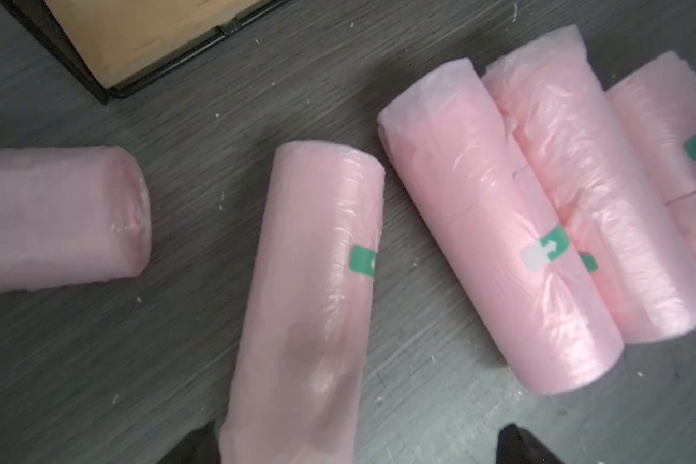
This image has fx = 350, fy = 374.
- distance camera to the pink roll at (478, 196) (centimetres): 14.3
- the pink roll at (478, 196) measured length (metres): 0.139
